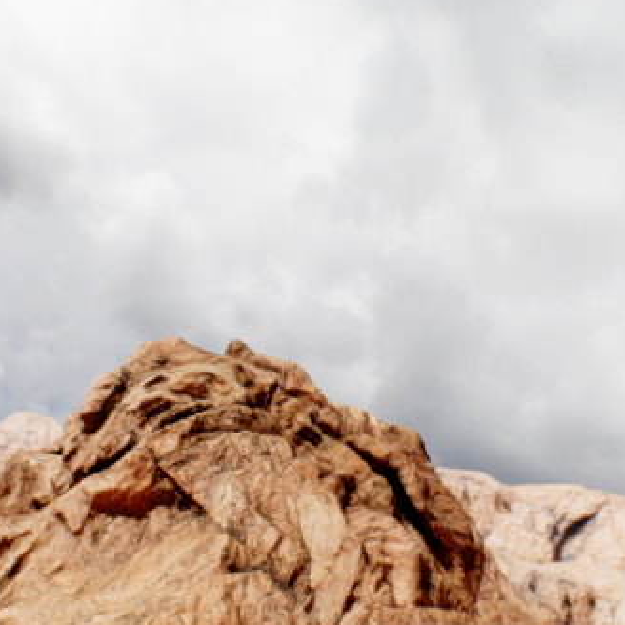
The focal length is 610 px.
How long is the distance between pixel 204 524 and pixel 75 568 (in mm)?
6967

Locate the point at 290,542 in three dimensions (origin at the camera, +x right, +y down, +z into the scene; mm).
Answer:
(-1305, 13332, 33813)

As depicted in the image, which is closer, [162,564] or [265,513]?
[162,564]

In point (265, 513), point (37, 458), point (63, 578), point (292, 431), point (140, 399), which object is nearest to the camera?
point (63, 578)

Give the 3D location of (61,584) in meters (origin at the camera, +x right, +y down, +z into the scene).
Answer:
(-12.91, 14.40, 30.73)

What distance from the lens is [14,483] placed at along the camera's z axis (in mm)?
47104

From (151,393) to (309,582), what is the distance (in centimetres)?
1441

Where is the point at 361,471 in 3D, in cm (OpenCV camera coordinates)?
(328, 1175, 4246)

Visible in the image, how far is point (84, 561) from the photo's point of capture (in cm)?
3191

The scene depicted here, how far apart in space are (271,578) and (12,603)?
12831mm

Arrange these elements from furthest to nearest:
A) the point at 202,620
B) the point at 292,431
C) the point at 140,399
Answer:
the point at 292,431, the point at 140,399, the point at 202,620

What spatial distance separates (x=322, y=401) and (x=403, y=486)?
8378 mm

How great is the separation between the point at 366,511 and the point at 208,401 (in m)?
12.6

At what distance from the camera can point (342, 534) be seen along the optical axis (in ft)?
117

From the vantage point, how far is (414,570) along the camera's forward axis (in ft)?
123

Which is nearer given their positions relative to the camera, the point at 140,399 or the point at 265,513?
the point at 265,513

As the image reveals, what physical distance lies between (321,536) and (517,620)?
37.9ft

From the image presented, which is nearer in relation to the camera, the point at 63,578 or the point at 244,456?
the point at 63,578

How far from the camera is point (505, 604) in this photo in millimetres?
35197

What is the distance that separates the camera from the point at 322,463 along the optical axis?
4115 cm

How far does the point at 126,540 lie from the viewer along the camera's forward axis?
108 ft

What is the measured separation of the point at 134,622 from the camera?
92.4 ft

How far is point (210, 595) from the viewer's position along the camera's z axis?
2956 centimetres
